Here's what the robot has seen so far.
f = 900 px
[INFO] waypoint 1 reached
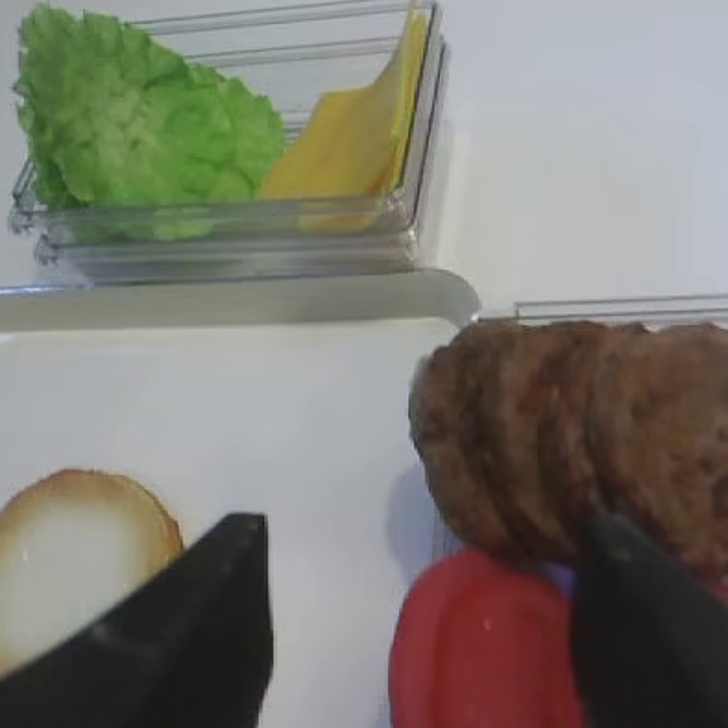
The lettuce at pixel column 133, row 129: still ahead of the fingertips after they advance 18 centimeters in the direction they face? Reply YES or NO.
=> YES.
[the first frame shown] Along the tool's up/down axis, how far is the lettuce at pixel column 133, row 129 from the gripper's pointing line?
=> 2.3 centimeters up.
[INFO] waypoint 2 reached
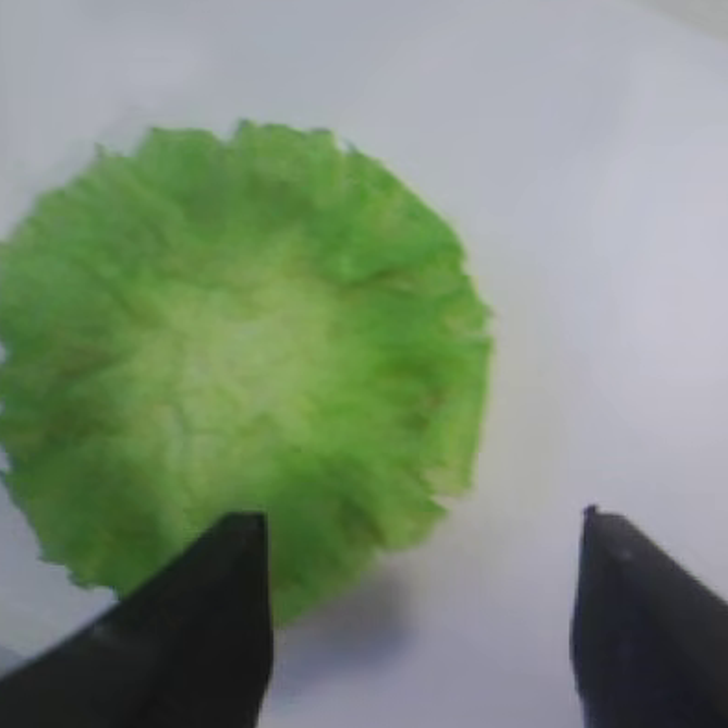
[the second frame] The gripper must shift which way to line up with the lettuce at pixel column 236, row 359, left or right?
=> Left.
